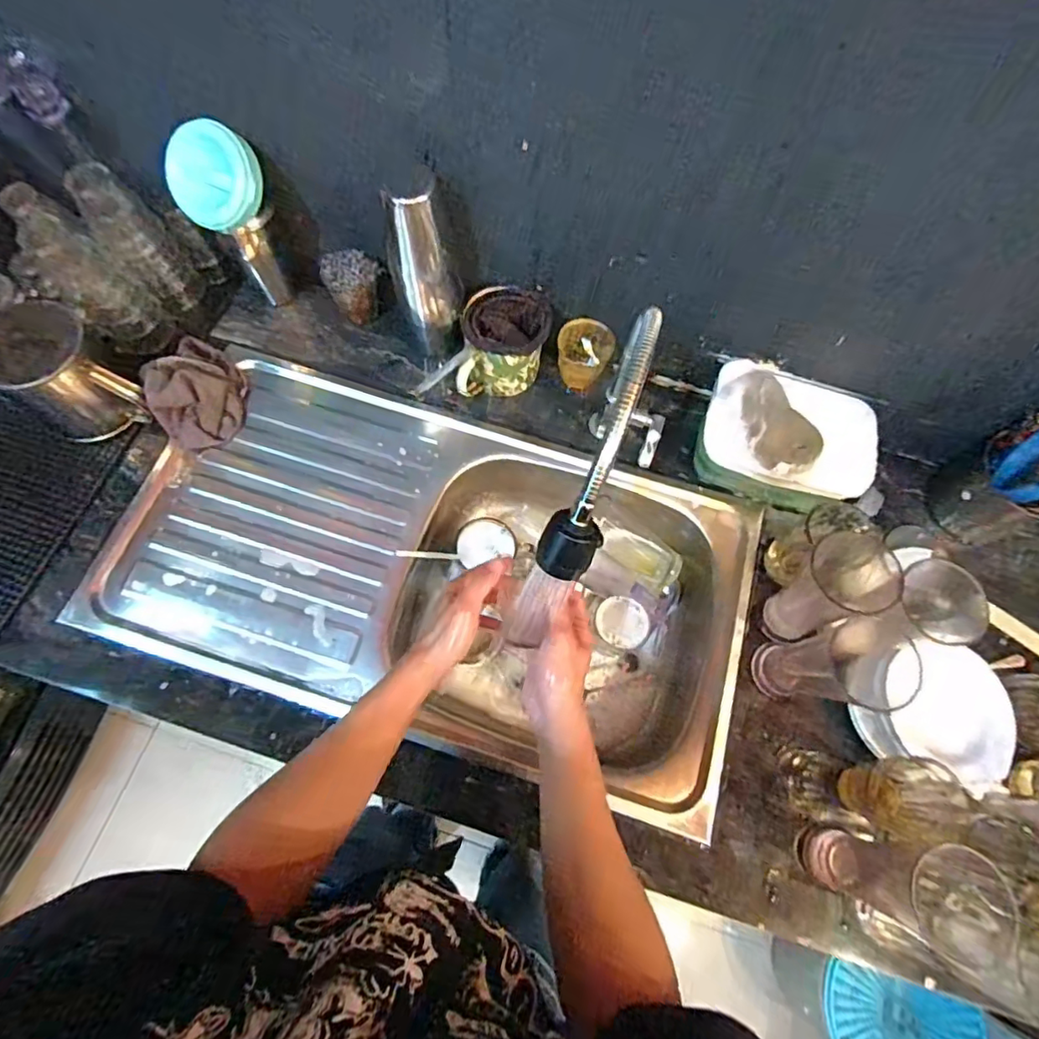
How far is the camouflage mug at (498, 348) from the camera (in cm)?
71.9
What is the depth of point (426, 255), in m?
0.643
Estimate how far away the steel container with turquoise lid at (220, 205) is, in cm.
69.2
